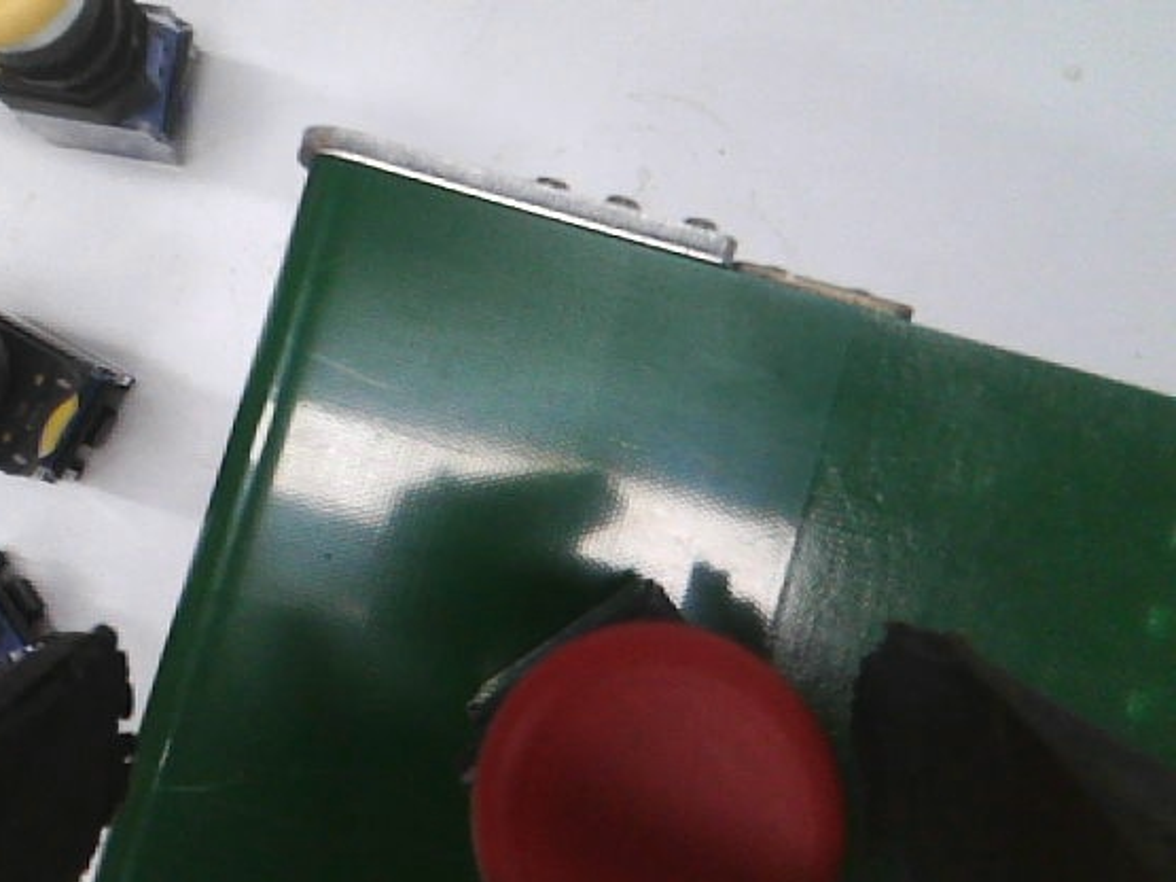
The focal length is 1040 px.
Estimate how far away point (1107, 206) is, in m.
0.25
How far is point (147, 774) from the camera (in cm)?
18.4
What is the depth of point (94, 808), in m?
0.10
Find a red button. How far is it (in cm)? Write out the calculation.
Pixel: (660, 817)
Edges: (473, 820), (842, 820)
Size in pixels = 842 − 473 = 369 px
True size ≈ 4.0 cm
Depth = focal length × true size / size in pixels = 1040 × 4.0 / 369 = 11.3 cm
